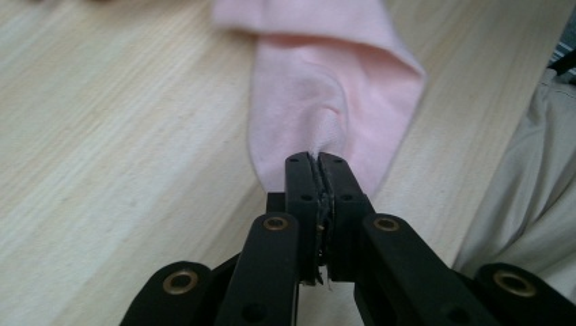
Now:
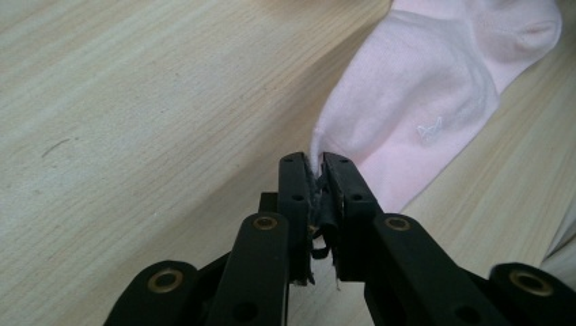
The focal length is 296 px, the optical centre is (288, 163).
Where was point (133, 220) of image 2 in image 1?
out of view
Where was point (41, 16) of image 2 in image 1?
out of view
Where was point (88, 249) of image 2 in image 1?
out of view
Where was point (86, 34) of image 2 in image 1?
out of view
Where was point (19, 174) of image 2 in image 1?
out of view
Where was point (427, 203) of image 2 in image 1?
hidden
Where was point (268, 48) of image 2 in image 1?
[97, 68]
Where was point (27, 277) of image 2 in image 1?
out of view
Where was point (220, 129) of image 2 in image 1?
[46, 165]
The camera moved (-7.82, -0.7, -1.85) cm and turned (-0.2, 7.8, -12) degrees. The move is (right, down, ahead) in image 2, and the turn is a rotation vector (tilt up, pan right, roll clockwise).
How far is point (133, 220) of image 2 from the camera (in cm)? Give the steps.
In image 1: out of view, so can't triangulate
Depth by eye ≈ 10.1 cm
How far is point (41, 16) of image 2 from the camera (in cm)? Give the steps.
In image 1: out of view, so can't triangulate
Depth by eye ≈ 10.9 cm
